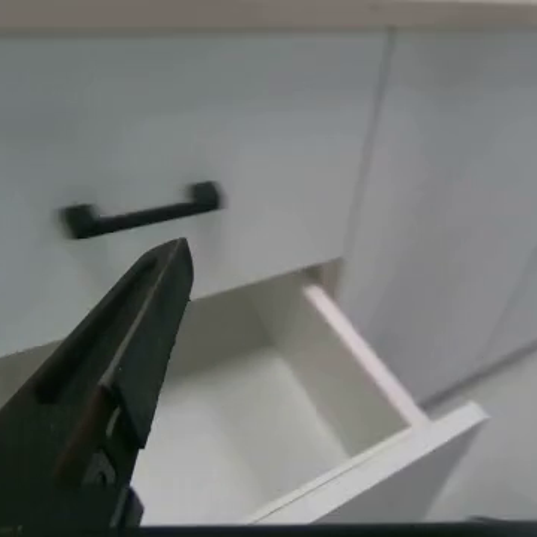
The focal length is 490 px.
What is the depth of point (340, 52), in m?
0.333
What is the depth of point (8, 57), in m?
0.235
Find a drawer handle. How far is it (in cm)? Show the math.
Position in the image: (87, 224)
Edge pixels: (64, 224), (221, 196)
Size in pixels = sqrt((221 - 64)**2 + (224 - 196)**2) = 159 px
Actual size ~ 9.8 cm
Distance = focal length * actual size / size in pixels = 490 * 9.8 / 159 = 30.2 cm
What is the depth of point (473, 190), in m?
0.538
